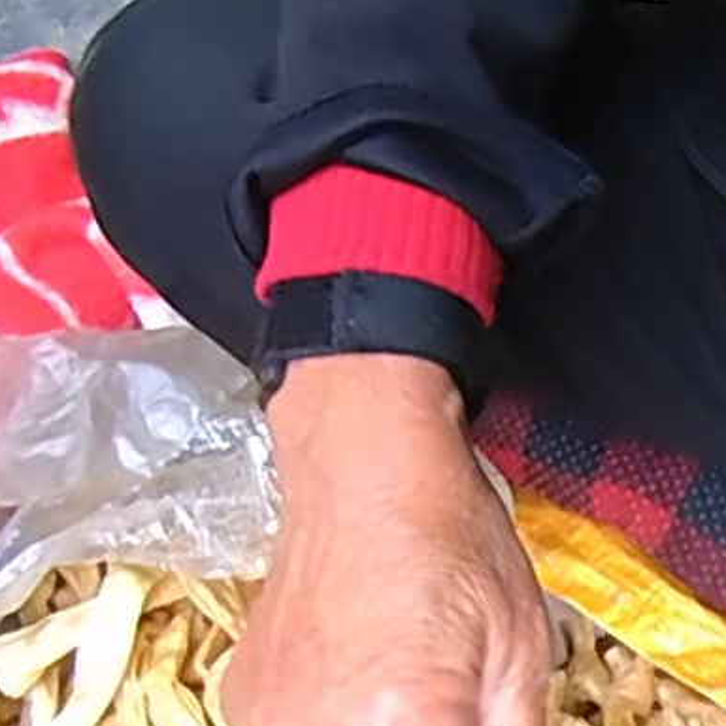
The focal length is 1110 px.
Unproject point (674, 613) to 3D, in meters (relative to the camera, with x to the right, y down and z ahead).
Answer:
(0.145, 0.116, 0.514)

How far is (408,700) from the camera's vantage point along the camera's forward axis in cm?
25.3

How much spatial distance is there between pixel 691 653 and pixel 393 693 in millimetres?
297

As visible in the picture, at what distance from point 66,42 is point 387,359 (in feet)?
2.814

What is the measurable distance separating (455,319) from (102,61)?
0.734 ft

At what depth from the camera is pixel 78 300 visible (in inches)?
23.86

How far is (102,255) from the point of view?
61.9cm

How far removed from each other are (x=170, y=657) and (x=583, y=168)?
34.1cm

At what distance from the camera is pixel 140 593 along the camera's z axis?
0.553m

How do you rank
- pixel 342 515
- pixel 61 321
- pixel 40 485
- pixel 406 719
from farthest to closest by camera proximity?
pixel 61 321 → pixel 40 485 → pixel 342 515 → pixel 406 719

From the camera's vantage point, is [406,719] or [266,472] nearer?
[406,719]

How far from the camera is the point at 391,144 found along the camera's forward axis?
30.0cm

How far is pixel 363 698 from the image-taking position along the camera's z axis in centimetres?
25.5

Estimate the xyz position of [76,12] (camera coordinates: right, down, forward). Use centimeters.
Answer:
(-26.8, -33.1, 105.3)

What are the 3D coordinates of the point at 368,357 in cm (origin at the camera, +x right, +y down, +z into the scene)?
(0.2, -0.2, 29.4)

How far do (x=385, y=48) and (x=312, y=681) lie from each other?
0.551ft

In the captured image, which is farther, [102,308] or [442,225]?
[102,308]

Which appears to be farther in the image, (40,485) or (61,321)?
(61,321)

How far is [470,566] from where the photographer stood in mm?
269

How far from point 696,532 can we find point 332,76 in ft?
1.007

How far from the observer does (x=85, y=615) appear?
0.557m

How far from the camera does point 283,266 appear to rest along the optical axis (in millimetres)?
316

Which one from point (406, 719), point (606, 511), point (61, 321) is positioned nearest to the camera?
point (406, 719)
